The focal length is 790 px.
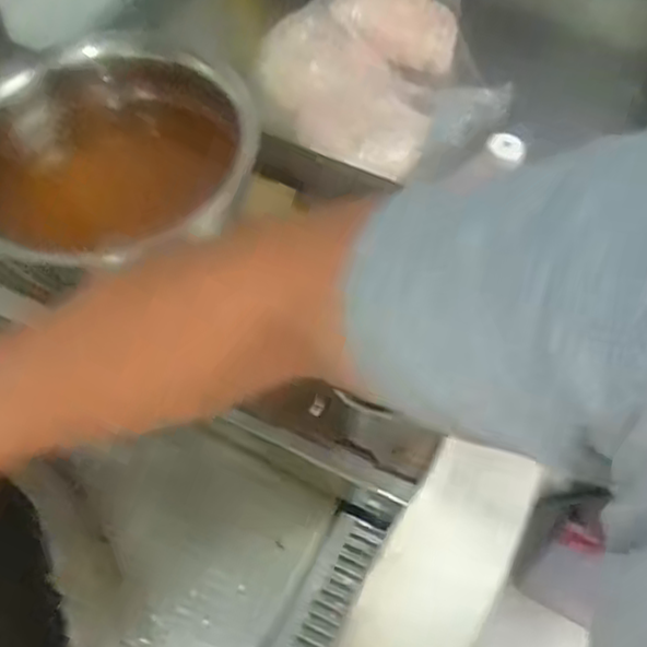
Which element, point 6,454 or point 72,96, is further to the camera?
point 72,96

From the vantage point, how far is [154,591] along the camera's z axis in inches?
28.13

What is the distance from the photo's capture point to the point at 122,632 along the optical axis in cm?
69.9

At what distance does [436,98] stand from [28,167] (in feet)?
1.585

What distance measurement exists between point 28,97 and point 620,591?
679mm

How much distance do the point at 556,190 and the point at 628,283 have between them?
41 millimetres

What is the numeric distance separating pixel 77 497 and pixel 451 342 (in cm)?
55.8

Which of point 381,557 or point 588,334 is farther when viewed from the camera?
point 381,557

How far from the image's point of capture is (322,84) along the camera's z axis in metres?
0.931

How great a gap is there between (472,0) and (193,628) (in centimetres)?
97.3

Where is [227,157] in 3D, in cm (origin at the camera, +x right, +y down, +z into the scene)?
(-10.5, -18.3, 86.8)

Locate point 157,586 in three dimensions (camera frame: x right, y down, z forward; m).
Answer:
(-0.148, 0.235, 0.718)

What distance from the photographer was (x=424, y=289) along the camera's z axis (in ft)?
0.919

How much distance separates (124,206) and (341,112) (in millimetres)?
275

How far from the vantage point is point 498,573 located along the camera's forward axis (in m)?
0.587

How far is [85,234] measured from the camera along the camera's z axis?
2.790ft

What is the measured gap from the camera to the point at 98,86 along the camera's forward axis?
76.7cm

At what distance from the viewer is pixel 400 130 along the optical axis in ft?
3.069

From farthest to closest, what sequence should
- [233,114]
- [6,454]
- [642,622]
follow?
[233,114]
[6,454]
[642,622]

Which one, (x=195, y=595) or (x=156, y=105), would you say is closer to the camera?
(x=195, y=595)

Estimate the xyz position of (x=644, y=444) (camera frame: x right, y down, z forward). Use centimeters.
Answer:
(8.9, 3.3, 21.6)

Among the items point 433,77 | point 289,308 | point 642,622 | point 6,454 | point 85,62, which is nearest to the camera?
point 642,622

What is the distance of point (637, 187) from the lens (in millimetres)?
218
